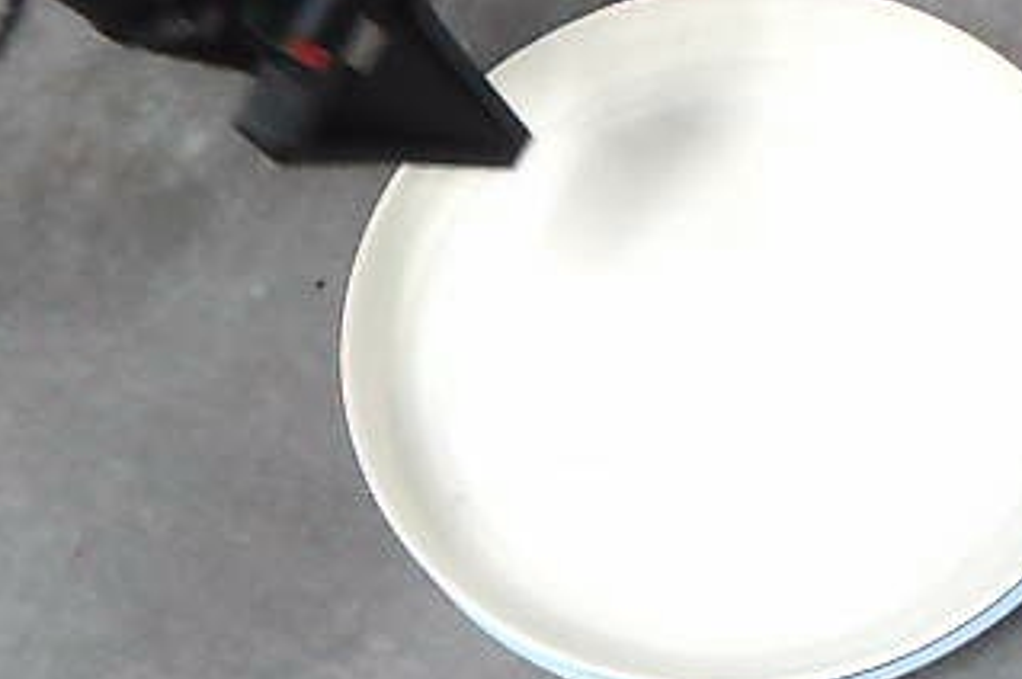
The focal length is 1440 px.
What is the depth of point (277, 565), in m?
0.414
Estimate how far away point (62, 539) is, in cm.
43.5
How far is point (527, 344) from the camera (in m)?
0.412
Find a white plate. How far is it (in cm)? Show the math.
Position in the image: (744, 395)
Opposite edges: (475, 619), (1021, 73)
Span in the image = sqrt((1021 - 475)^2 + (619 - 73)^2) = 772 px
Physical span: about 20.3 cm
Distance from the camera = focal length * physical span / span in the image = 1440 * 20.3 / 772 = 37.9 cm
